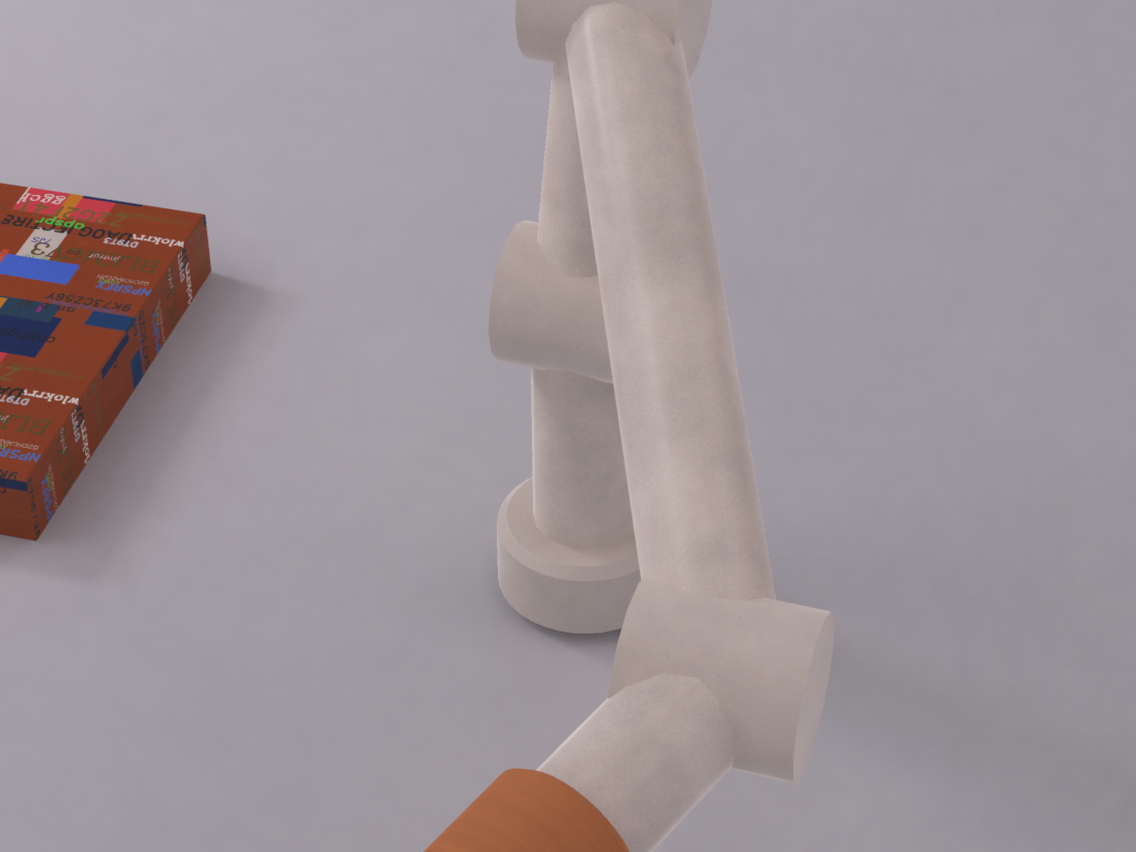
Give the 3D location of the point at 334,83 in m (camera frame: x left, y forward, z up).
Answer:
(0.119, 1.326, 0.174)

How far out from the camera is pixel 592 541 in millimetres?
993

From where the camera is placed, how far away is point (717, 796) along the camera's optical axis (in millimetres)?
942

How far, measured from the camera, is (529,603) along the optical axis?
3.291 feet

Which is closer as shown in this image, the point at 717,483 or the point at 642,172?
the point at 717,483

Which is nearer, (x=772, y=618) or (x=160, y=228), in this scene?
(x=772, y=618)

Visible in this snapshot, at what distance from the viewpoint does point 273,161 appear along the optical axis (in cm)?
127.0

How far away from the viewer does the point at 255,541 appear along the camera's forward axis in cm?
105.1

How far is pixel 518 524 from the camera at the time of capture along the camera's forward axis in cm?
100.5

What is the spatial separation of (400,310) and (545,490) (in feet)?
0.70

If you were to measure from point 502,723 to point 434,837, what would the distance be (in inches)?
2.40

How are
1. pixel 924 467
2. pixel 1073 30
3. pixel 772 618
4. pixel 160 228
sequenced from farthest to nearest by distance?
pixel 1073 30, pixel 160 228, pixel 924 467, pixel 772 618

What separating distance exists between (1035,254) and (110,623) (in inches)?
18.35

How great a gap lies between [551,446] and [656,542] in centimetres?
18.3

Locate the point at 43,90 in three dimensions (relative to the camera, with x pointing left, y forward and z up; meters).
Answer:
(0.266, 1.322, 0.170)

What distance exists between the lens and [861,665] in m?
0.99

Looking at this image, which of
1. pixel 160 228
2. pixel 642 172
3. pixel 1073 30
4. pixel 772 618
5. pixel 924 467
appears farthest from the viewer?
pixel 1073 30

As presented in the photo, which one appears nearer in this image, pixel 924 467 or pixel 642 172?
pixel 642 172

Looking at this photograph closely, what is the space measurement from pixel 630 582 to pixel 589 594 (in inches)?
0.64

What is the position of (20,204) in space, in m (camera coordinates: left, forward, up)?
(0.248, 1.182, 0.100)

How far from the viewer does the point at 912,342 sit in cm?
115.4

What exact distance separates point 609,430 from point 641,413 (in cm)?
15.0

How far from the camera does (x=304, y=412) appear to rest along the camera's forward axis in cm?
111.6
